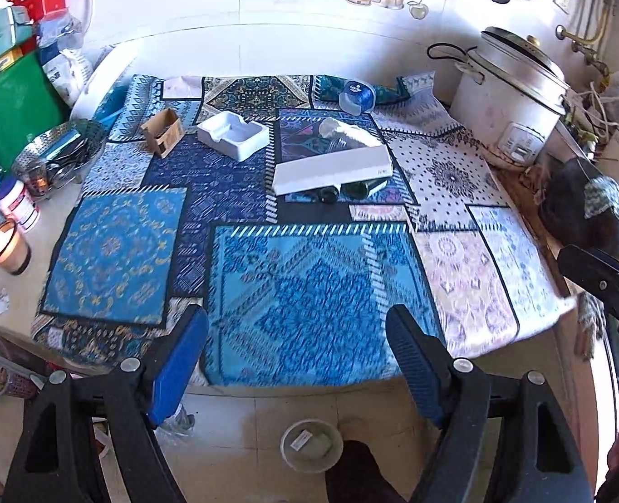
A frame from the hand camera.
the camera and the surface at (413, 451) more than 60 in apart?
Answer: No
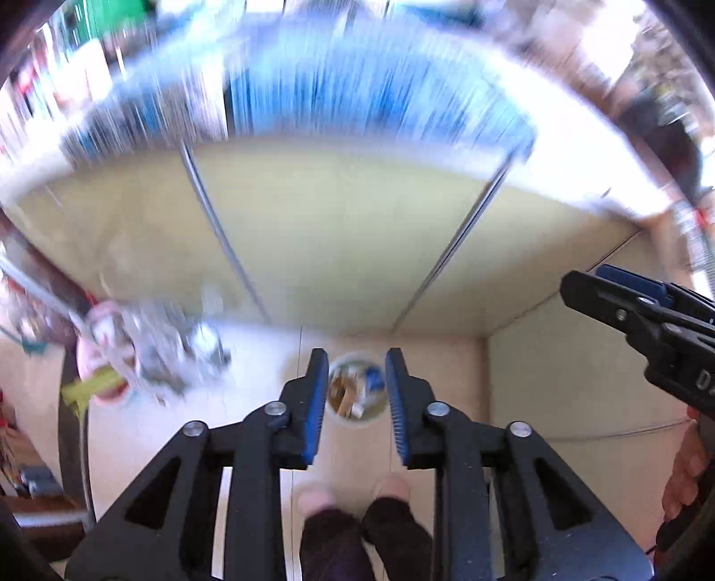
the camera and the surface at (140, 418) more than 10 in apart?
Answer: Yes
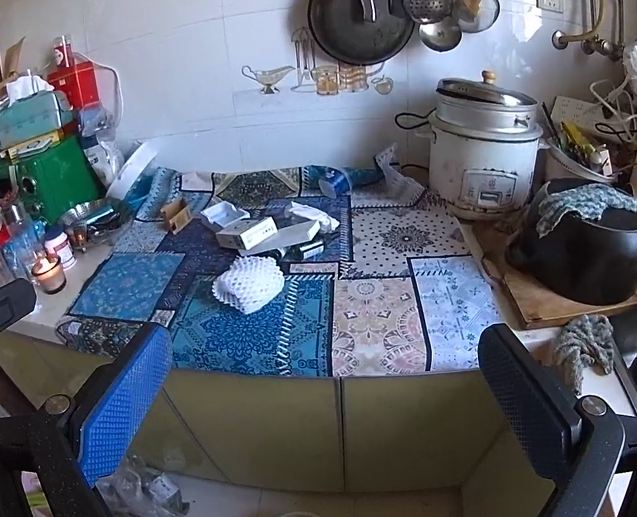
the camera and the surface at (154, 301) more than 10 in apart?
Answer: Yes
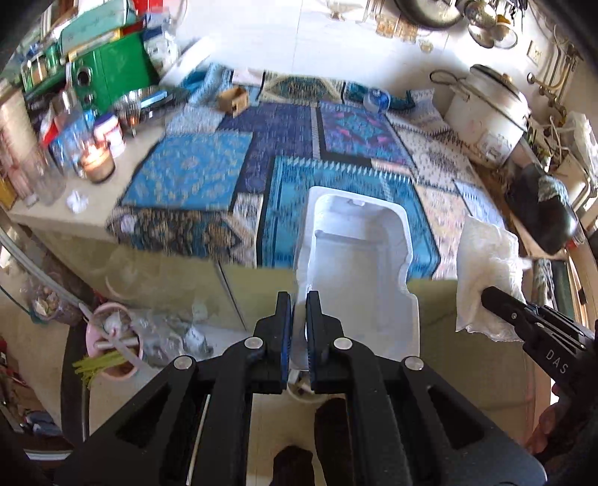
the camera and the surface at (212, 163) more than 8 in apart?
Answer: Yes
